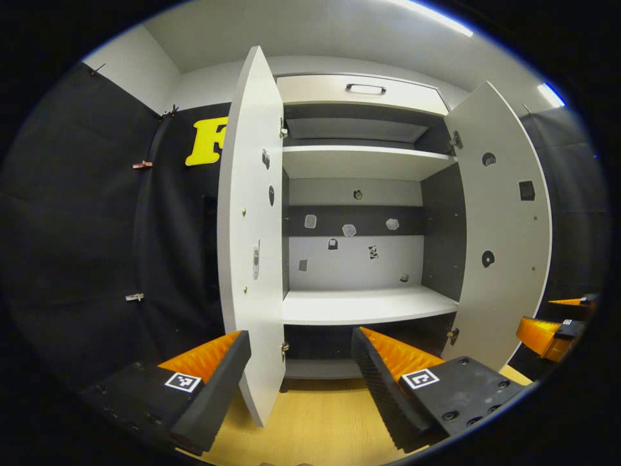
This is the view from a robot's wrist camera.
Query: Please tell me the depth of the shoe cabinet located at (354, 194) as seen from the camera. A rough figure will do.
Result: 731 mm.
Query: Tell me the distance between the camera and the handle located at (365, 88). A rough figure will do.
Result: 427 mm.
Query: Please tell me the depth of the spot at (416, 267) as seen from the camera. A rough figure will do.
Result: 719 mm.
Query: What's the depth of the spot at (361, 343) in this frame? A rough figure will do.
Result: 121 mm.
